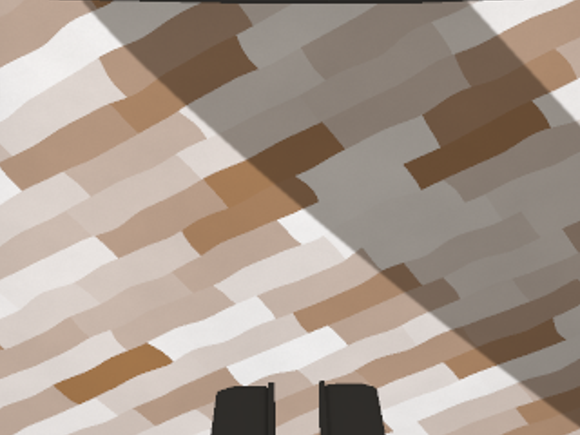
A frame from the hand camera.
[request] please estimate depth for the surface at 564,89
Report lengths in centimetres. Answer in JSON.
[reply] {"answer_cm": 32.0}
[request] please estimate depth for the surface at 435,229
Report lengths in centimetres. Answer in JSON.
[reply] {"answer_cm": 36.1}
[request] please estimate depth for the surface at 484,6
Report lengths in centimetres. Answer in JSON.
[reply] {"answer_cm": 29.9}
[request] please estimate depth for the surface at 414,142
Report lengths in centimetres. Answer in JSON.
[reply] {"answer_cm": 33.4}
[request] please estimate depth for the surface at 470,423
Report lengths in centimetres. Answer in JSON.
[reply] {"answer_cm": 43.6}
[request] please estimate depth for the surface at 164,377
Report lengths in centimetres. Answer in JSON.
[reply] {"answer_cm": 41.5}
